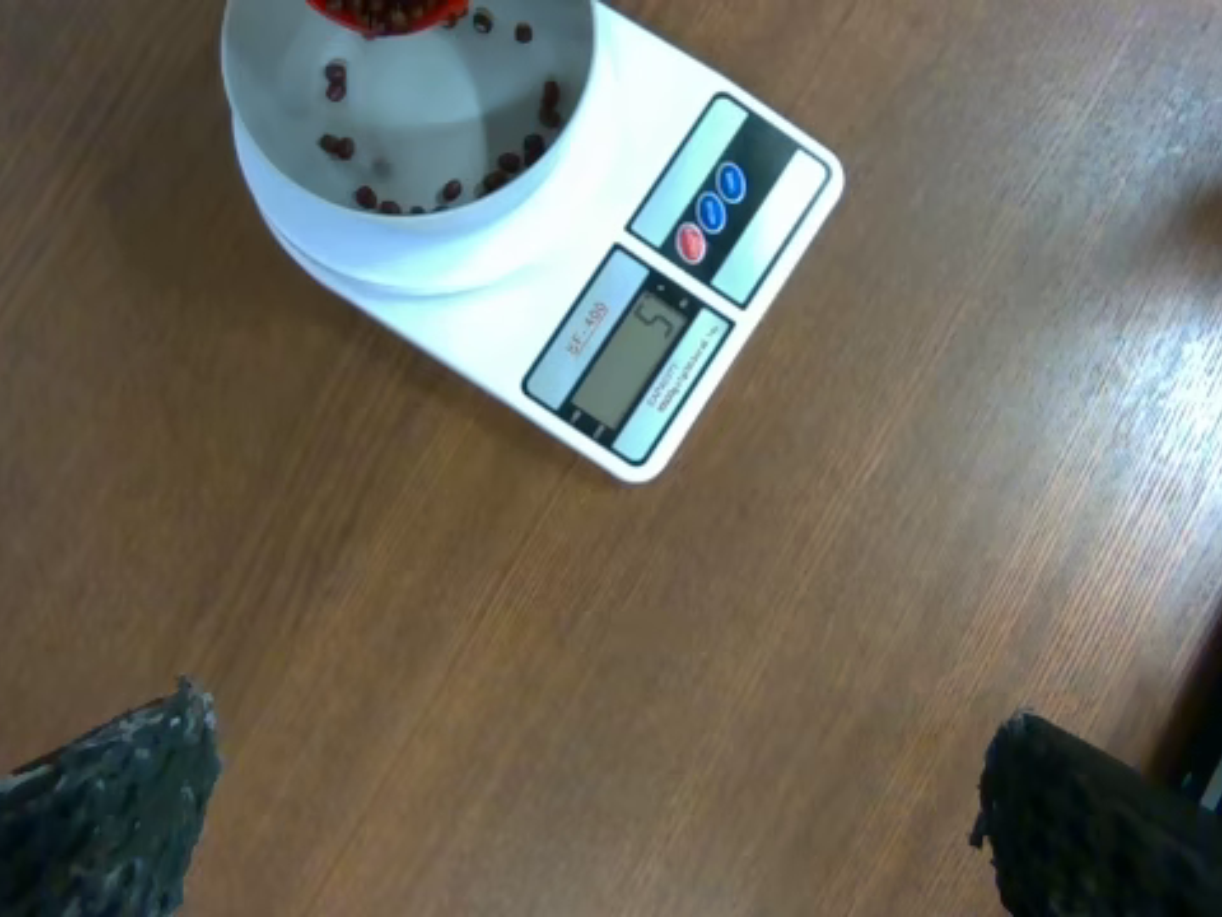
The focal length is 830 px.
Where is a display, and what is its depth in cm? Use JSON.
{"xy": [653, 327], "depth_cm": 31.6}
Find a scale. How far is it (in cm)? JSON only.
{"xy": [675, 212], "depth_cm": 31.9}
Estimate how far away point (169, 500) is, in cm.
33.2
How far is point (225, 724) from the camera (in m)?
0.321
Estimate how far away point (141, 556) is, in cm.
32.9
